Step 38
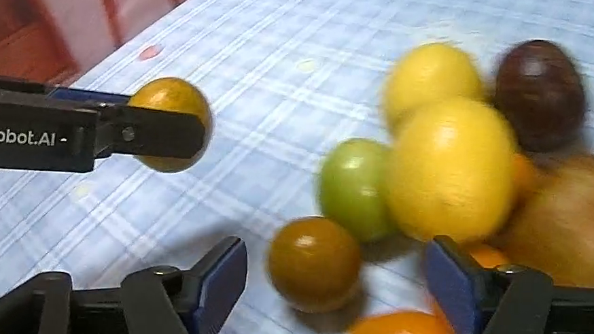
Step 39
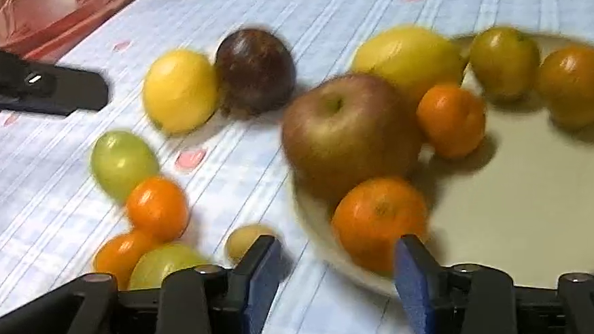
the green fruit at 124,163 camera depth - 294 millimeters
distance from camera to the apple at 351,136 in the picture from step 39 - 220 millimeters
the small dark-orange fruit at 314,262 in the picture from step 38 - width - 40 millimeters
